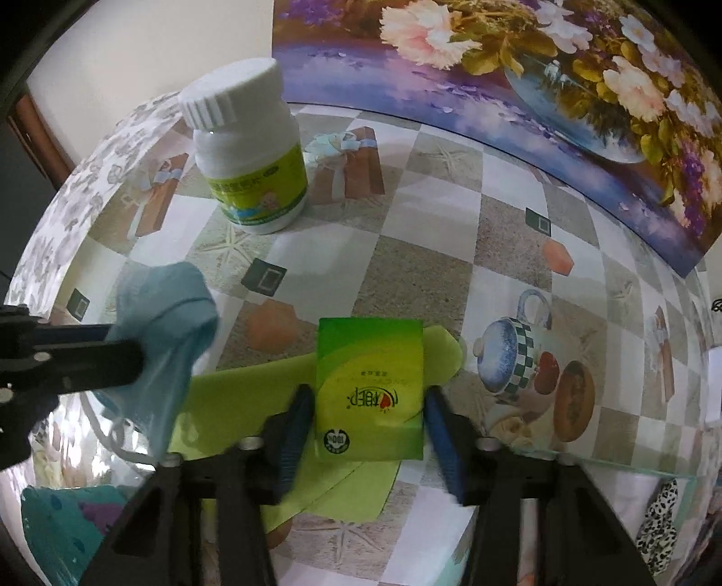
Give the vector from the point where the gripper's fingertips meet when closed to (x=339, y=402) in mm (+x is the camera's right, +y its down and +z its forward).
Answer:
(-12, -1, -19)

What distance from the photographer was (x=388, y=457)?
10.7 centimetres

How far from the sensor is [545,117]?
6.45 inches

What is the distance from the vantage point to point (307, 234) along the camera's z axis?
168mm

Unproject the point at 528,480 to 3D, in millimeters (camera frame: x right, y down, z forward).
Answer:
(48, 48, 61)

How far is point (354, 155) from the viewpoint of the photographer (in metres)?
0.195

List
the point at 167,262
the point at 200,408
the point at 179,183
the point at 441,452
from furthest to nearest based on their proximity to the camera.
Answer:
the point at 179,183 > the point at 167,262 > the point at 200,408 > the point at 441,452

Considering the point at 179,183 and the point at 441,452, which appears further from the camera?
the point at 179,183

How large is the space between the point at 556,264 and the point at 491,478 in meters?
0.172

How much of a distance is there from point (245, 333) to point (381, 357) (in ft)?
0.265

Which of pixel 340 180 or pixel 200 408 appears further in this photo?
pixel 340 180

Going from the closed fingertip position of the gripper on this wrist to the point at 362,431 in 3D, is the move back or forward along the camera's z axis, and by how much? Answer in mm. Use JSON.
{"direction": "back", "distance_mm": 21}

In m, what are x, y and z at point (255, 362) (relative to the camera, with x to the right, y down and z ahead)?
(-0.060, 0.024, 0.141)

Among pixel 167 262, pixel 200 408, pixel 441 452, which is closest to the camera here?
pixel 441 452

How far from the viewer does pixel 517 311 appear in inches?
6.14

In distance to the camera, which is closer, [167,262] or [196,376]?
[196,376]

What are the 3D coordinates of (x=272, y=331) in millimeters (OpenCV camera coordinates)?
(-51, 8, 147)

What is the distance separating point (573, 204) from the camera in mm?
194

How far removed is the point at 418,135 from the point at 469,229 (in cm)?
11.4

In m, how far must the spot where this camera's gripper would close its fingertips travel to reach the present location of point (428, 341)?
0.044

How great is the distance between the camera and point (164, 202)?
175 millimetres

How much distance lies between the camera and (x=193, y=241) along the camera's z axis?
16.4 centimetres

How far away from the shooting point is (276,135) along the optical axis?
107 millimetres

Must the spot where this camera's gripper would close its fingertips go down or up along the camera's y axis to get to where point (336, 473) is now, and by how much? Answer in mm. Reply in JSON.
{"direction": "down", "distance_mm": 42}

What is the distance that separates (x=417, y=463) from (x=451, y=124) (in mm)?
277

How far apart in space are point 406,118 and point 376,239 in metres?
0.159

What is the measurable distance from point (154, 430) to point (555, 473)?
0.492ft
